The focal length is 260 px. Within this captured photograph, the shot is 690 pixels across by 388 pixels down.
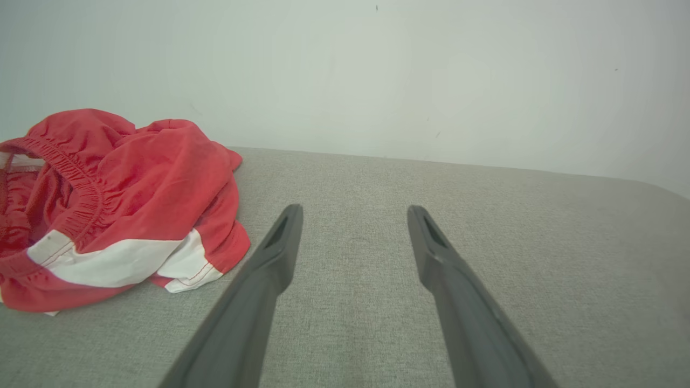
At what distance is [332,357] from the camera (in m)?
0.182

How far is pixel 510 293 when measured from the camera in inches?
9.05

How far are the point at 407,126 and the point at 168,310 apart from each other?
0.594 metres

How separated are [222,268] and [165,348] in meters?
0.068

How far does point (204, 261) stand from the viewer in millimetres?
218

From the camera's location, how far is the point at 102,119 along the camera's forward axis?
0.914 feet

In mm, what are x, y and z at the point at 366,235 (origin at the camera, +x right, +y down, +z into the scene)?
(21, 32, 275)

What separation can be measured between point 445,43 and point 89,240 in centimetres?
65.5

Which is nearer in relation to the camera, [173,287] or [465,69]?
[173,287]

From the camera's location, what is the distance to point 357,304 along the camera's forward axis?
8.40 inches

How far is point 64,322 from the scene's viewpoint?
0.610 feet

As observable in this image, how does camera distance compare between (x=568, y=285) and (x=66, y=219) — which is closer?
(x=66, y=219)

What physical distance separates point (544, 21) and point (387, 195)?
21.62 inches

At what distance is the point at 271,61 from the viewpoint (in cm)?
56.3

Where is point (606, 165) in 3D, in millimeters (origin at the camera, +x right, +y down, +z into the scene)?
(715, -110, 692)

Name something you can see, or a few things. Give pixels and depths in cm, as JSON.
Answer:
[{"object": "elastic waistband", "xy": [73, 179], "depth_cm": 24.1}]

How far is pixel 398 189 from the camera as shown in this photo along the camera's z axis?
361 mm
